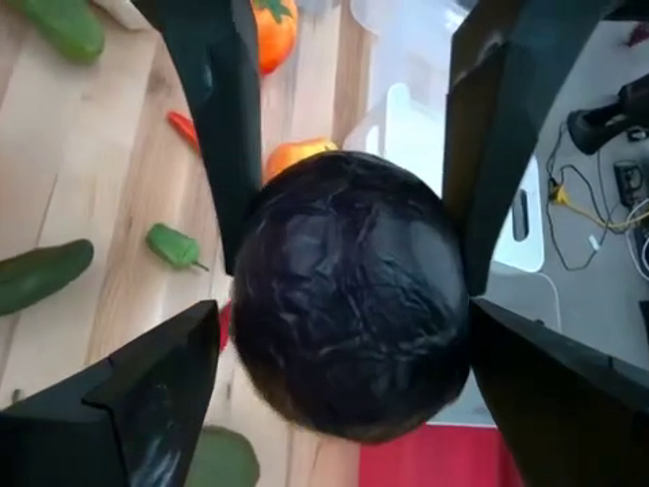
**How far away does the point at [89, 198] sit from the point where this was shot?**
about 30.5 cm

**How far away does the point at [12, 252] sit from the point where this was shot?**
about 27.2 cm

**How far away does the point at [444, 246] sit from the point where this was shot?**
about 8.9 cm

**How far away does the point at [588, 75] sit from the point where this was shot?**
about 288.6 cm

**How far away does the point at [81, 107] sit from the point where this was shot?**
about 31.6 cm

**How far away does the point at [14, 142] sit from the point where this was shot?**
about 28.7 cm

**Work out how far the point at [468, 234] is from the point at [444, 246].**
about 1.1 cm

